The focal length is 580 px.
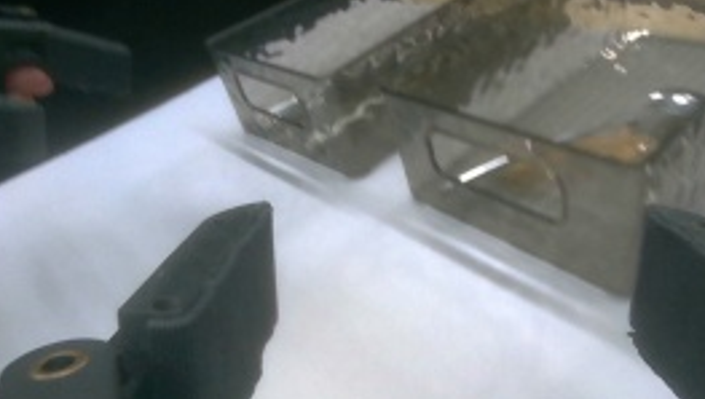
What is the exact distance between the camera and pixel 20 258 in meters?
0.415

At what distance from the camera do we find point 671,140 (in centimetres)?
21.6

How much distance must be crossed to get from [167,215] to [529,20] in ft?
0.906

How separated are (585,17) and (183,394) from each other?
16.57 inches

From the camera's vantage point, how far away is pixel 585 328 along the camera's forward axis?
0.247 metres

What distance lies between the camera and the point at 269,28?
1.562 ft

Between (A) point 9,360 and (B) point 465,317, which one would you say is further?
(A) point 9,360

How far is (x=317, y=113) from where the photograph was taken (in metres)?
0.369

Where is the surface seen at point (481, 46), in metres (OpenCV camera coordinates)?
(0.079, -0.094, 0.352)

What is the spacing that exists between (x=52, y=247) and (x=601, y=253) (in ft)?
1.172

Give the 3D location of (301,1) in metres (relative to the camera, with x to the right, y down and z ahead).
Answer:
(-0.041, -0.164, 0.487)

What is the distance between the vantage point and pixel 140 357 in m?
0.068

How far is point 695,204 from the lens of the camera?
0.255m

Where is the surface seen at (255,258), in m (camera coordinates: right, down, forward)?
(-0.014, 0.009, 0.087)

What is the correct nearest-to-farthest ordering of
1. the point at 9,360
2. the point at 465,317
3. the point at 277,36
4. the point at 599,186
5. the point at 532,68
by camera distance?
the point at 599,186 < the point at 465,317 < the point at 9,360 < the point at 532,68 < the point at 277,36

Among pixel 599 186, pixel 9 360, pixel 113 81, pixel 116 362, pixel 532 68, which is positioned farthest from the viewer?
pixel 532 68

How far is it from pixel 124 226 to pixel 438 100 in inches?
9.14

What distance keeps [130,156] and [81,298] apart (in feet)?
0.551

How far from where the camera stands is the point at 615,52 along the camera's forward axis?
431 mm

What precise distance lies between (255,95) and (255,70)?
0.124ft

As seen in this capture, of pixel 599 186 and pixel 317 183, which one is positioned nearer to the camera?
pixel 599 186

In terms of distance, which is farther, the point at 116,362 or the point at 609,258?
the point at 609,258

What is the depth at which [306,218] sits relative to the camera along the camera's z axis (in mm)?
368
